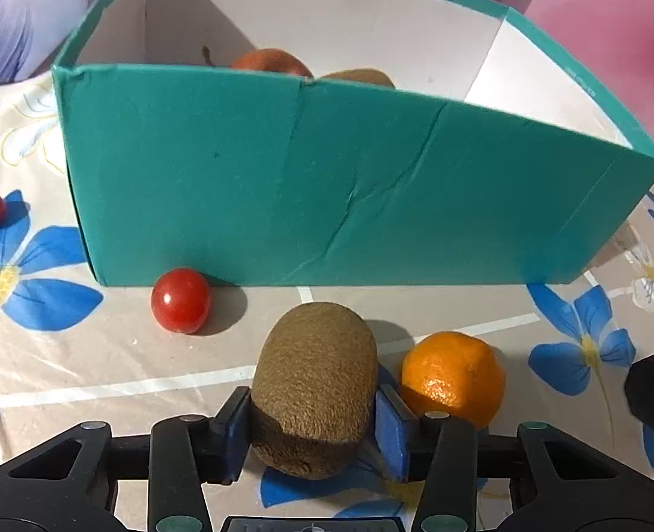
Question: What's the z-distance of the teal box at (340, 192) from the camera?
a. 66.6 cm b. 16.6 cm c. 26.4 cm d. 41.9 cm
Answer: b

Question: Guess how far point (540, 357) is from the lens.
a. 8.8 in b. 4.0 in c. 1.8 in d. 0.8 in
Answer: a

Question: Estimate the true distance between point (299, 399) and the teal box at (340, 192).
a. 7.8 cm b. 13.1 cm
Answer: a

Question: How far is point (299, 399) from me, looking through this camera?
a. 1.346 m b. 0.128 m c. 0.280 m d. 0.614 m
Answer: b

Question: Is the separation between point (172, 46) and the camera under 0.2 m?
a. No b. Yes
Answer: a

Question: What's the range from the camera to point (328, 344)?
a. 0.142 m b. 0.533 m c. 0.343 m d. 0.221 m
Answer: a

